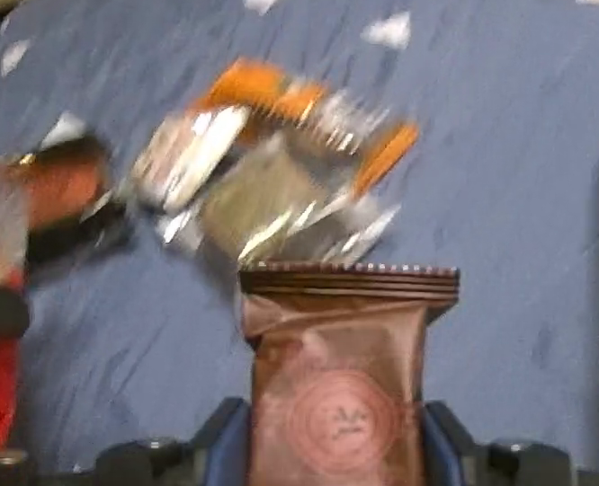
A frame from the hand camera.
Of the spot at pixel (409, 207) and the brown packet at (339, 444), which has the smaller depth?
The brown packet at (339, 444)
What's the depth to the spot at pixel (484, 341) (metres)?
Approximately 0.275m
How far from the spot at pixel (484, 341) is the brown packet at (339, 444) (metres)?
Approximately 0.165m
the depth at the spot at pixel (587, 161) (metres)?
Approximately 0.329m
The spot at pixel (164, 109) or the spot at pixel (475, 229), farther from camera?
The spot at pixel (164, 109)
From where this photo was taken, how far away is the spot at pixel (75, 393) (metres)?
Approximately 0.293m
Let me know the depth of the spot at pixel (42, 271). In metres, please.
Approximately 0.347m
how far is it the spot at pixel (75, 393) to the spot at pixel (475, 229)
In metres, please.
Approximately 0.205m
